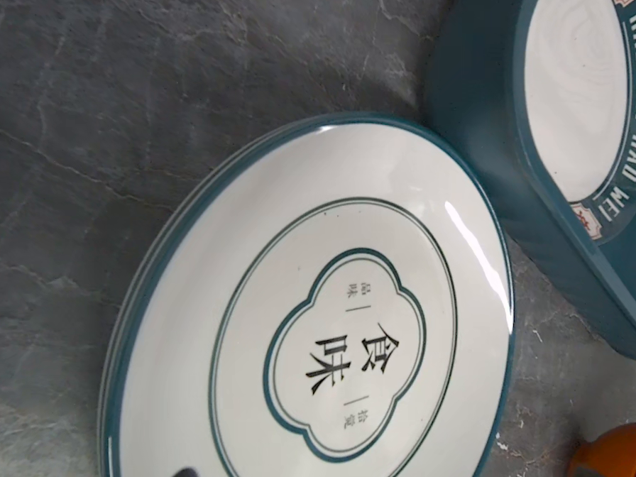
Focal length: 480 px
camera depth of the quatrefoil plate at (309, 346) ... 0.200 metres
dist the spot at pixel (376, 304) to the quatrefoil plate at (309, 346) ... 0.037 metres
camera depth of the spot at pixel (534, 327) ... 0.316 metres
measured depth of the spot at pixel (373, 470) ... 0.226 metres
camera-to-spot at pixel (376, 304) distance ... 0.218 metres
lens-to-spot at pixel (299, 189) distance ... 0.178 metres
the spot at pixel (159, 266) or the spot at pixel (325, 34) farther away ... The spot at pixel (325, 34)
